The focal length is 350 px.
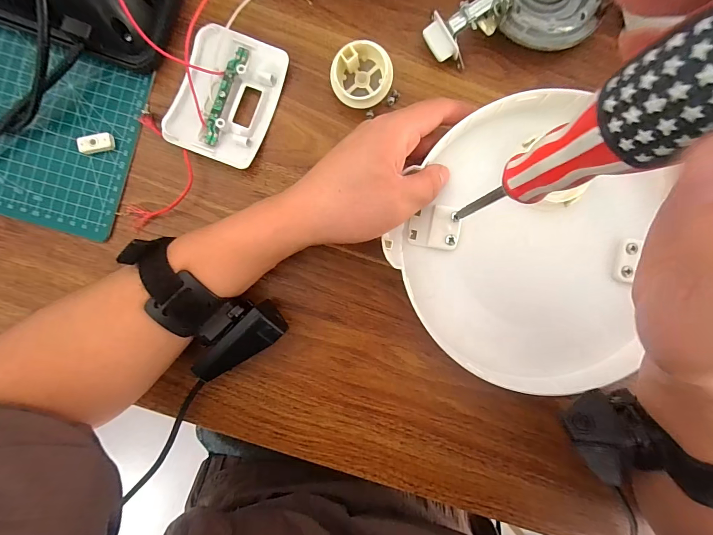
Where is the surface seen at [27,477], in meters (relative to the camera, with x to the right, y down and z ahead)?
(-0.152, 0.097, 0.161)

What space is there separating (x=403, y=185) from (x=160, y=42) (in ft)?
0.756

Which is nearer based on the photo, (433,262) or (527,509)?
(433,262)

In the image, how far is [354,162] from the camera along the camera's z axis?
21.8 cm

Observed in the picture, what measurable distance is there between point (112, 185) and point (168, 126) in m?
0.068

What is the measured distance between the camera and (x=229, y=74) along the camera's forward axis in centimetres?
27.5

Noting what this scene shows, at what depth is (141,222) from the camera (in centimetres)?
28.1

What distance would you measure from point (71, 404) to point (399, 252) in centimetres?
23.7

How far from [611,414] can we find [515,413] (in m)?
0.100

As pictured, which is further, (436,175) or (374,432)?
(374,432)

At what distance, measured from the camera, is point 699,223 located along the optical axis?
0.090m

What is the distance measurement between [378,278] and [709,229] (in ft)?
0.706

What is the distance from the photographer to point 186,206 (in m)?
0.286

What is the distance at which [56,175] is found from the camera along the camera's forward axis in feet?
0.915

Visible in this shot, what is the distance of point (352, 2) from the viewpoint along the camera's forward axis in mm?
291

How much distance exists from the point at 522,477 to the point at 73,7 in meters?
0.501

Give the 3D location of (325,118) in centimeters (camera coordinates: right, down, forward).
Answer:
(-2.5, -12.3, 29.0)

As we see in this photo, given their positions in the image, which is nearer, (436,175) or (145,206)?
(436,175)

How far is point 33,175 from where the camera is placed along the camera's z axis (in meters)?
0.278

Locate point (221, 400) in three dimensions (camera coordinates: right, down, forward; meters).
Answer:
(-0.111, 0.109, 0.288)

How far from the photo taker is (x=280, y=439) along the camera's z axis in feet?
0.949
